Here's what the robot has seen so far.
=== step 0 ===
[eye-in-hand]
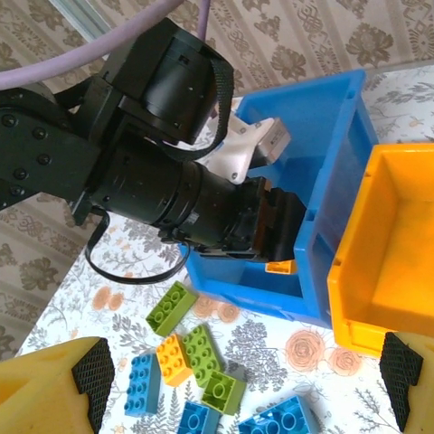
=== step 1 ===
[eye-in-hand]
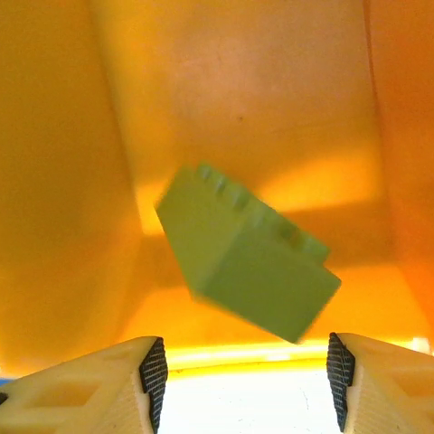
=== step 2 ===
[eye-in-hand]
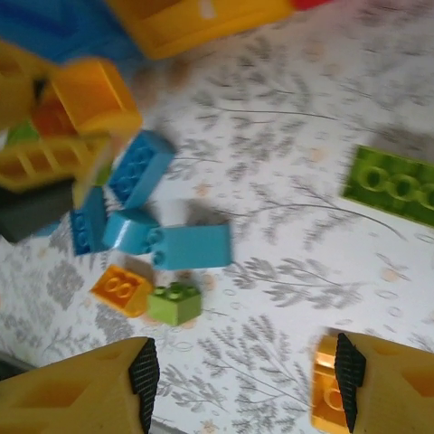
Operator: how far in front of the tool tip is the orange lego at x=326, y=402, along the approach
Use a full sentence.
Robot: Moving straight along its axis, the tool tip reaches the level of the orange lego at x=326, y=402 after 8.0 centimeters.
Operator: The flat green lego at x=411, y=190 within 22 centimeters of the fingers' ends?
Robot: yes
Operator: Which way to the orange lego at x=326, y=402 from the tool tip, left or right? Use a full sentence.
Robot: For alignment with the orange lego at x=326, y=402, the direction of travel is right.
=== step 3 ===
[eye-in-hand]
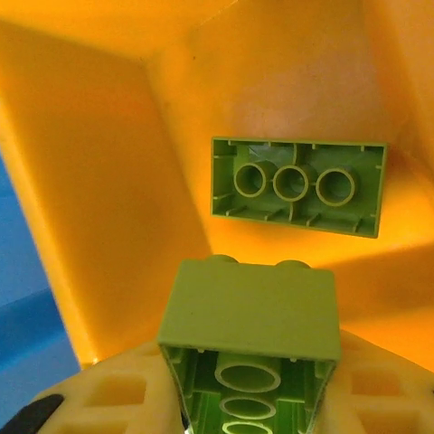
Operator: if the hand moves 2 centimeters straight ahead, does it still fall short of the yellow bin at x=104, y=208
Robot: yes
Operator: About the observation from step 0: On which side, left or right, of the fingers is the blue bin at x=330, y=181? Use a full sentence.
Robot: To reach the blue bin at x=330, y=181, the hand has to go right.
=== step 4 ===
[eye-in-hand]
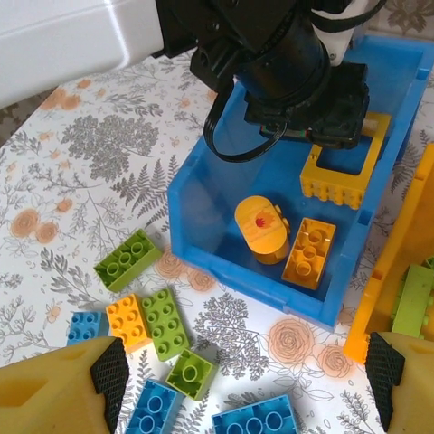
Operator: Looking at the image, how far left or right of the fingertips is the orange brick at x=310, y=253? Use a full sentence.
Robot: The TCP must translate sideways to align with the orange brick at x=310, y=253, by 6.4 centimeters right.
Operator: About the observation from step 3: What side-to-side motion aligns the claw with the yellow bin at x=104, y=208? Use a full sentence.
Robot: The arm's lateral step to align the jaws with the yellow bin at x=104, y=208 is 4.7 centimeters left.
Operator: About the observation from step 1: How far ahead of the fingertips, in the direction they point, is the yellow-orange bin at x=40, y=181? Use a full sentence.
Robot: Only counting the approach direction, the yellow-orange bin at x=40, y=181 is forward of the fingertip plane by 2.0 centimeters.
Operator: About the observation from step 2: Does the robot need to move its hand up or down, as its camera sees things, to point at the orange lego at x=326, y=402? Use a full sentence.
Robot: To line up on the orange lego at x=326, y=402, the camera view shows the gripper should go down.
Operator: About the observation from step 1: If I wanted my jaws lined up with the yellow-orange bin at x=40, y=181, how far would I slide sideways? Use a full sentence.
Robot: The left/right gap between the gripper fingers and the yellow-orange bin at x=40, y=181 measures 5.5 centimeters left.
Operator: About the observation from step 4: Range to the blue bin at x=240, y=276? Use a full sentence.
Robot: From where the picture was taken, the blue bin at x=240, y=276 is about 29.4 centimeters away.
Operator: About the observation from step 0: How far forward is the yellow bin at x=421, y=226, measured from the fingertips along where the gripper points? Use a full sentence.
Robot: Moving straight along its axis, the tool tip reaches the level of the yellow bin at x=421, y=226 after 23.5 centimeters.
